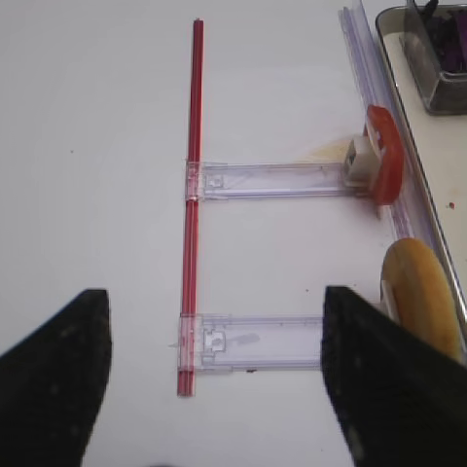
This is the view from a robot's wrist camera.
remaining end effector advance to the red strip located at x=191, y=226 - 0.25 metres.
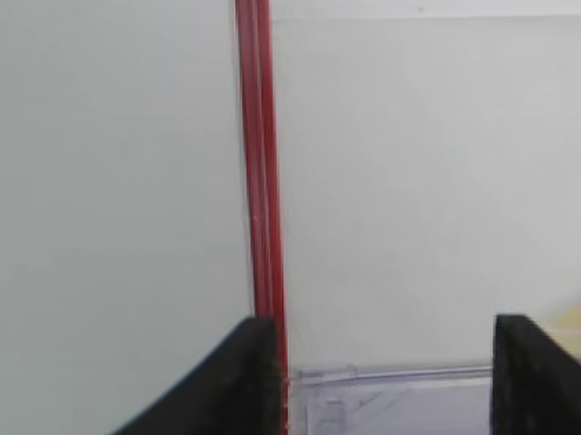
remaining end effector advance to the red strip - 0.12 metres.
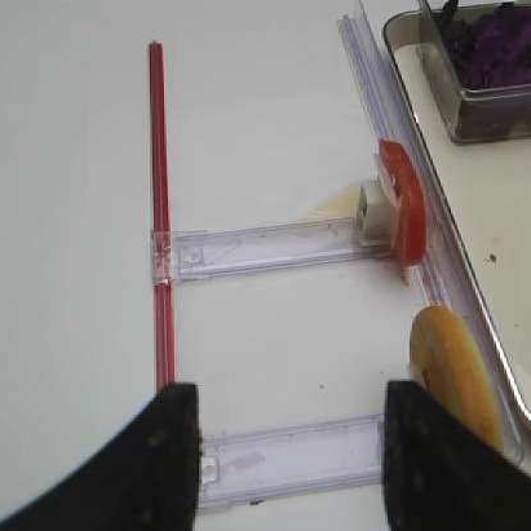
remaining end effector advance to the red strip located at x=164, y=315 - 0.25 metres.
